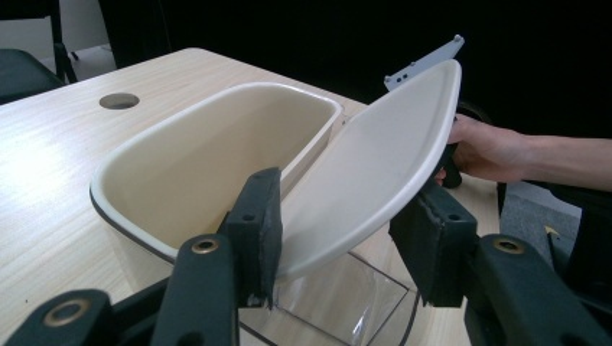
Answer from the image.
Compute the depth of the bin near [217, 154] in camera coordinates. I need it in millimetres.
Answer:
222 millimetres
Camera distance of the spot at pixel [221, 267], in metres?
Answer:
0.063 metres
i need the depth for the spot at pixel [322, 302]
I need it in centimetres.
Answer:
25.6 centimetres
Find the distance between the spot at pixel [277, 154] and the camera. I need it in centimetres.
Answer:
25.7 centimetres
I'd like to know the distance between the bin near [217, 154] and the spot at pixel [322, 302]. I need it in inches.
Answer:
5.7 inches
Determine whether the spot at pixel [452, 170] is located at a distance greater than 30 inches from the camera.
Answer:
No
